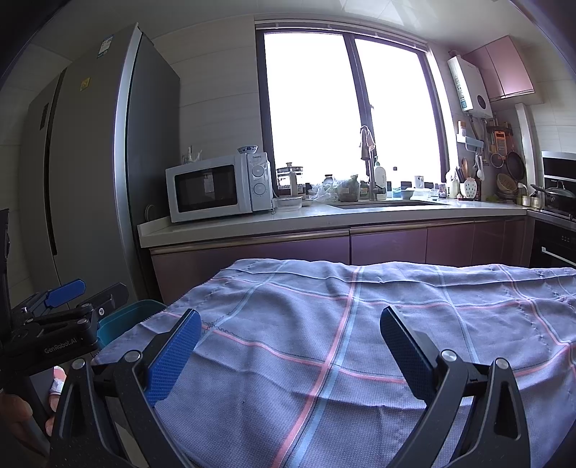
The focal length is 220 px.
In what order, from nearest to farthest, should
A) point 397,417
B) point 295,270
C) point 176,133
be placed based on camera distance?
point 397,417 → point 295,270 → point 176,133

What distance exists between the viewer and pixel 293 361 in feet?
0.70

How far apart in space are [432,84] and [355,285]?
6.535ft

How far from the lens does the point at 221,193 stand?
2.772ft

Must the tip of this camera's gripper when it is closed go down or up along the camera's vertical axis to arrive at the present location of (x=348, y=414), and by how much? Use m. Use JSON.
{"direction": "down", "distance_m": 0.101}

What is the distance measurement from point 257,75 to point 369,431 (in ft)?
5.03

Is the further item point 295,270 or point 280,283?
point 295,270

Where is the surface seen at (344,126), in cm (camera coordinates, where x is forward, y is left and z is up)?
(127.2, -36.5, 80.6)

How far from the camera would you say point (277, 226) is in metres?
0.70

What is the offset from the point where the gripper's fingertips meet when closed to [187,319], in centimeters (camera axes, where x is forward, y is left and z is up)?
(-3.0, 5.3, 0.1)

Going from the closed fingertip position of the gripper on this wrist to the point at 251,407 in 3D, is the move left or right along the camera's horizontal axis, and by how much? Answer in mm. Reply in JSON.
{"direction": "left", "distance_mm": 34}

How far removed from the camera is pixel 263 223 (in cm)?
69.6

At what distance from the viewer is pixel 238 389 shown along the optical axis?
175 mm

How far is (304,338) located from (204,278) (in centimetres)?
56.9

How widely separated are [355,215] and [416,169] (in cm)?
111.7

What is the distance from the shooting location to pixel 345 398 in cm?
15.8

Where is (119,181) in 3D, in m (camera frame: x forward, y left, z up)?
(0.558, 0.575, 0.226)

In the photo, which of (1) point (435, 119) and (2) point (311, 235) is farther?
(1) point (435, 119)

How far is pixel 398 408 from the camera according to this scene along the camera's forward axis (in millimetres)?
135

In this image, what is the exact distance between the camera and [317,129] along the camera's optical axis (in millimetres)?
1271

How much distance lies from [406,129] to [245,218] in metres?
1.40

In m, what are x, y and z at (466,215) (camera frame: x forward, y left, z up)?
(0.753, -0.794, 0.152)

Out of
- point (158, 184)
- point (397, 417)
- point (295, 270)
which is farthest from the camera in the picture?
point (158, 184)

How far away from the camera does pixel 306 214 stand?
75.0 centimetres

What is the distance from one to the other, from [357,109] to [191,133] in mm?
1090

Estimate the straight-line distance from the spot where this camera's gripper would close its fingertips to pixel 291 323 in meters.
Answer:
0.17

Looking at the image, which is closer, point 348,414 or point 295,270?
point 348,414
